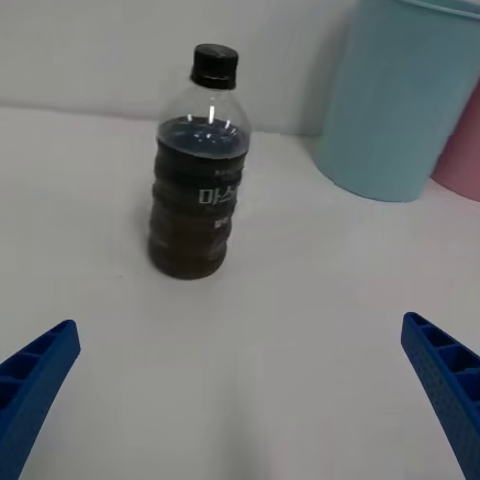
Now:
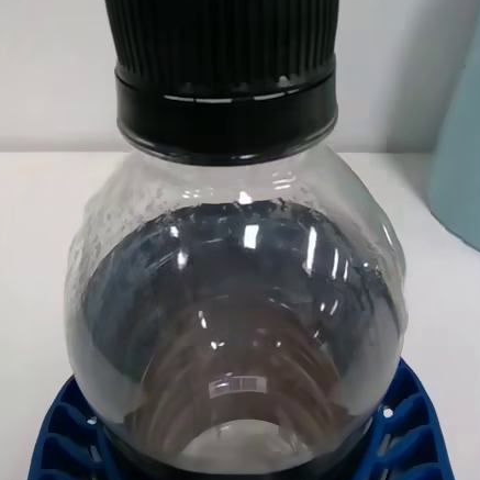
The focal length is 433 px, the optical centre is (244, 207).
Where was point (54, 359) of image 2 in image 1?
[111, 208]
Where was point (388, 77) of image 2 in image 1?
[299, 88]
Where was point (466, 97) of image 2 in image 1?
[334, 100]
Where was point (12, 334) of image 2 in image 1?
[86, 198]
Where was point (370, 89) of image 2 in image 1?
[288, 95]
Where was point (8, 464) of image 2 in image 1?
[100, 238]
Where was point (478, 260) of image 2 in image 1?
[338, 191]
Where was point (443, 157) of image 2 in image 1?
[324, 135]
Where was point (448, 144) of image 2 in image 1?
[326, 127]
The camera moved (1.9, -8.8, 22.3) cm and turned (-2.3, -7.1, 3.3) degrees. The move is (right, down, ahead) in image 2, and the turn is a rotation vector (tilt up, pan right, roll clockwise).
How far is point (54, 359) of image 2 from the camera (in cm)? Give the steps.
Same point in image 1: (111, 208)
Lens distortion: small
Corrected for the turn = (111, 208) rotated by (2.3, 7.1, -3.3) degrees = (168, 197)
Disparity in y = 197 − 359 = -162 px
Pixels from centre = 197 − 207 = -10 px
Depth = (focal length × move down − pixels from centre × move ahead) / disparity = (433 × (-8.8) − (-10) × 22.3) / (-162) = (-3810.4 − (-223)) / (-162) = -3587.4 / (-162) = 22.1 cm
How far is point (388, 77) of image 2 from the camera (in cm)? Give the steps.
Same point in image 1: (299, 88)
Lens distortion: small
Corrected for the turn = (299, 88) rotated by (2.3, 7.1, -3.3) degrees = (348, 61)
Disparity in x = 348 − 388 = -40 px
Pixels from centre = 348 − 244 = 104 px
Depth = (focal length × move right − pixels from centre × move ahead) / disparity = (433 × 1.9 − 104 × 22.3) / (-40) = (822.7 − 2319.2) / (-40) = -1496.5 / (-40) = 37.4 cm
